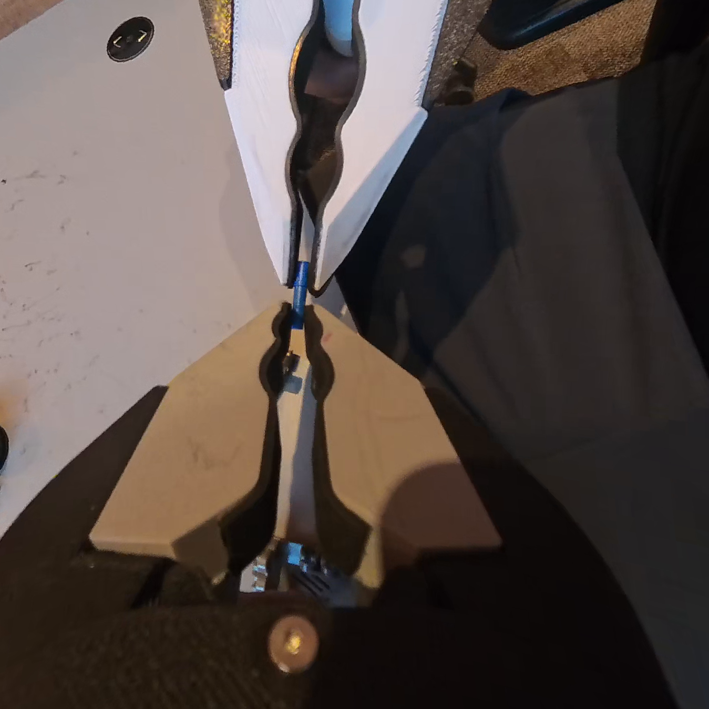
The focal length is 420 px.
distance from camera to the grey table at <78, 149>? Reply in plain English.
The grey table at <78, 149> sits about 23.7cm away.
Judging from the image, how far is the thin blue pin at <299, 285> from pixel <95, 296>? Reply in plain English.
Just about 13.7cm.
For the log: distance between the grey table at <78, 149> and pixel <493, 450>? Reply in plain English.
Looks like 28.8cm.
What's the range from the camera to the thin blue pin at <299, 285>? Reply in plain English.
14.5cm.
